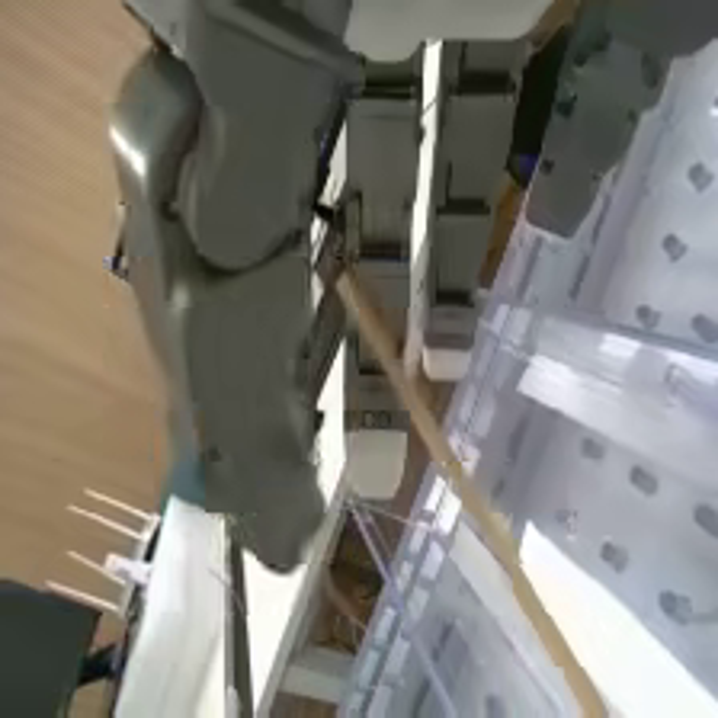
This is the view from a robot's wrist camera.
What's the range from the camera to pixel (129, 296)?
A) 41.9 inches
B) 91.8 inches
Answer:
B)
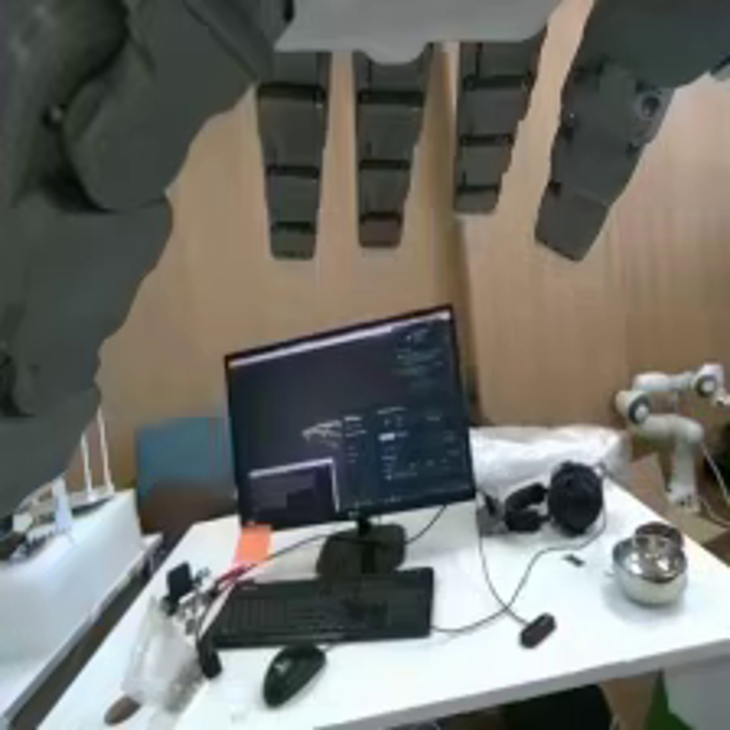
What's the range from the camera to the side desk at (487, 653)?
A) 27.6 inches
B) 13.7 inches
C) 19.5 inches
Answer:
A)
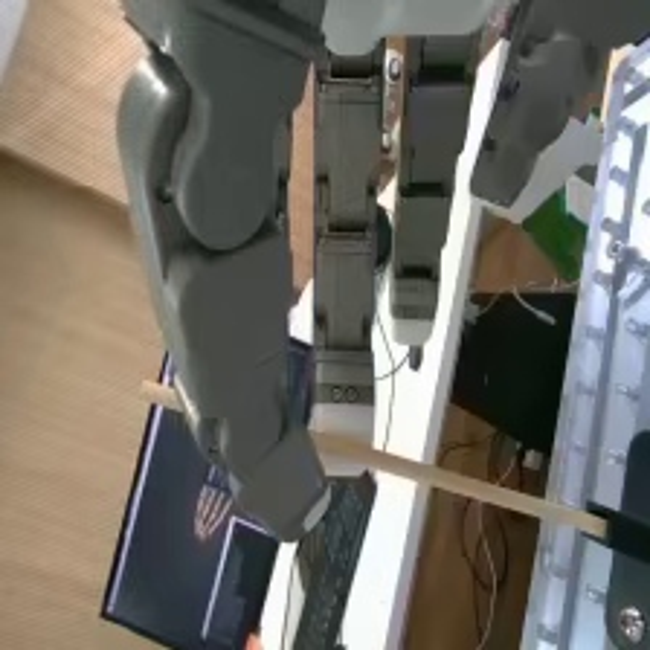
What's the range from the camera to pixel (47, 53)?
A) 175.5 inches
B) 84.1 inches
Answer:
B)
